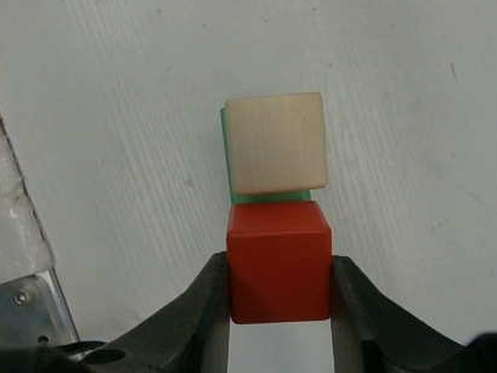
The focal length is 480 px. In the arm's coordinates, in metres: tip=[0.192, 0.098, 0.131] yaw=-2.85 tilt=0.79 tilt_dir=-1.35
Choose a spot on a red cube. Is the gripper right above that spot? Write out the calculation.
Red cube: pixel (278, 248)
Going straight down, the gripper lands at: (286, 254)
Offset right in the picture ≈ -0.004 m
Offset up in the picture ≈ 0.005 m
Picture right, in the arm's axes = (cos(yaw), sin(yaw)) = (cos(-2.85), sin(-2.85)) = (-0.958, -0.287)
Picture up, in the arm's axes = (-sin(yaw), cos(yaw)) = (0.287, -0.958)
Move = offset right · picture right + offset up · picture up = -0.004 · (-0.958, -0.287) + 0.005 · (0.287, -0.958) = (0.005, -0.004) m
New position = tip + move = (0.192, 0.098) + (0.005, -0.004) = (0.197, 0.094) m
Distance to move = √(0.005² + (-0.004)²) = 0.006 m
Lined up (within 0.02 m)? 0.006 < 0.02, so yes
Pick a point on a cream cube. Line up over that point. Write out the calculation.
Cream cube: pixel (276, 141)
Going straight down, the gripper lands at: (286, 254)
Offset right in the picture ≈ -0.003 m
Offset up in the picture ≈ 0.035 m
Picture right, in the arm's axes = (cos(yaw), sin(yaw)) = (cos(-2.85), sin(-2.85)) = (-0.958, -0.287)
Picture up, in the arm's axes = (-sin(yaw), cos(yaw)) = (0.287, -0.958)
Move = offset right · picture right + offset up · picture up = -0.003 · (-0.958, -0.287) + 0.035 · (0.287, -0.958) = (0.013, -0.033) m
New position = tip + move = (0.192, 0.098) + (0.013, -0.033) = (0.205, 0.065) m
Distance to move = √(0.013² + (-0.033)²) = 0.035 m
Lined up to begin with (within 0.02 m)? 0.035 ≥ 0.02, so no
